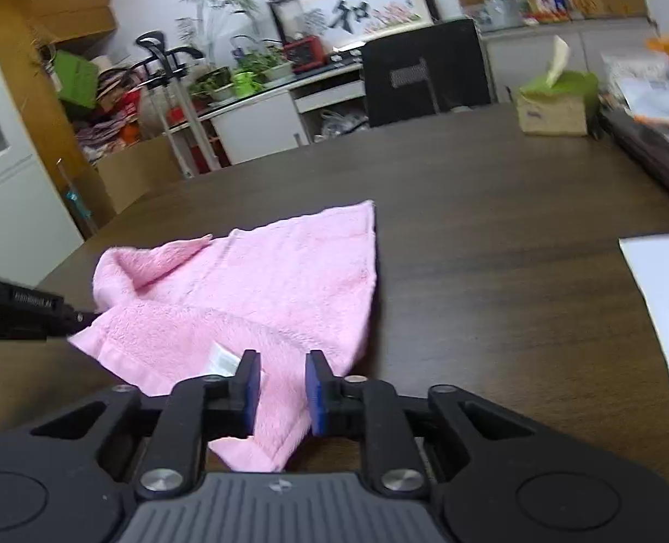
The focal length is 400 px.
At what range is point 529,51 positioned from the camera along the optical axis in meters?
1.334

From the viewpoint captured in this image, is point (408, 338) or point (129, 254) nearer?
point (408, 338)

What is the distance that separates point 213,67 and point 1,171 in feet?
4.503

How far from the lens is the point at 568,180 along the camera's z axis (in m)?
0.344

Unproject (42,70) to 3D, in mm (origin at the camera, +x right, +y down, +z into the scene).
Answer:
(-1532, -1099, 1574)

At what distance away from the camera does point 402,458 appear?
65 mm

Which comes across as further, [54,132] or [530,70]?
[54,132]

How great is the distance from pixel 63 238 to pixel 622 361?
1.677 meters

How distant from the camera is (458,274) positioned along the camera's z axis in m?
0.286

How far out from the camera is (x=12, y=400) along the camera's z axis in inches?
12.29

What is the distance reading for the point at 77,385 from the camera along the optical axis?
0.306m

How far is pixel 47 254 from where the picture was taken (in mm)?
1255

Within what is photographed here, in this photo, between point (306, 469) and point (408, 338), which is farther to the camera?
point (408, 338)

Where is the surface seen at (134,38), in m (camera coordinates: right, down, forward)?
(-1.279, -1.561, 2.140)

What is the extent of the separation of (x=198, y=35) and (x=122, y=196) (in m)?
1.036

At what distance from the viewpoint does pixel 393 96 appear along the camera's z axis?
1.256m

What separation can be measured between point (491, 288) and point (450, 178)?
0.662 feet

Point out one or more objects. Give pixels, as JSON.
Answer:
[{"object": "white label", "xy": [224, 360]}]
